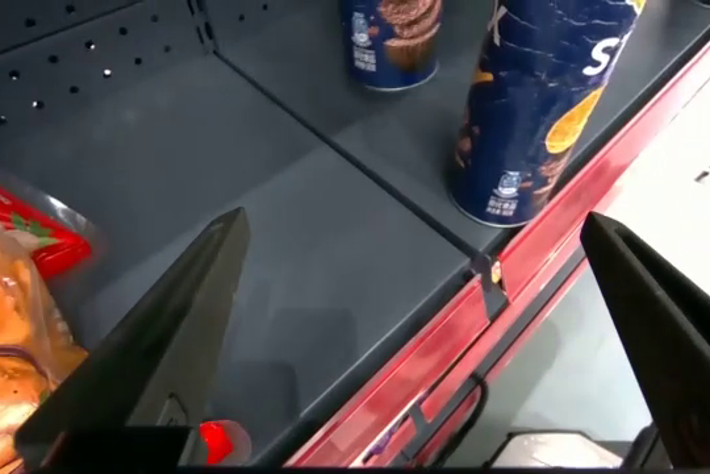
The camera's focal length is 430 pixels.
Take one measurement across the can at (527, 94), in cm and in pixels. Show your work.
Real span ≈ 6.1 cm
Edges: (476, 70), (585, 122)
Span in the image = √((585 - 476)² + (122 - 70)²) = 121 px
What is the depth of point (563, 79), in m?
0.195
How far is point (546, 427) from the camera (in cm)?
109.0
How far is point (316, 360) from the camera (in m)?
0.219
